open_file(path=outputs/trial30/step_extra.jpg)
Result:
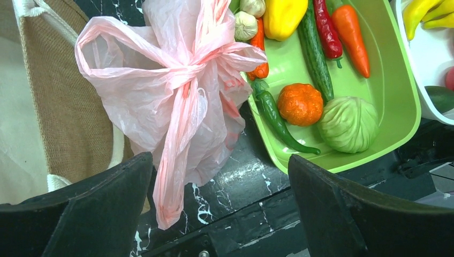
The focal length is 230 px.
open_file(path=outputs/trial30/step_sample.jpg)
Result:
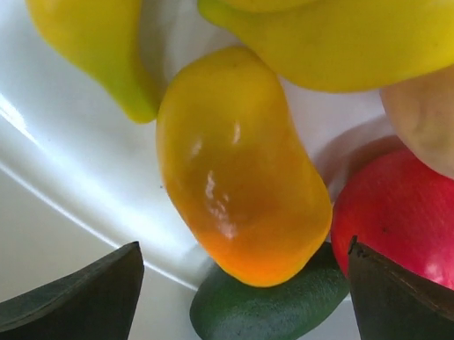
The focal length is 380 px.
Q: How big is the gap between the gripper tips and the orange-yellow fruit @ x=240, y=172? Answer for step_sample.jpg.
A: 0.035 meters
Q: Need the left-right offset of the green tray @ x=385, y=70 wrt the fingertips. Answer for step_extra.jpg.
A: right: 0.303 meters
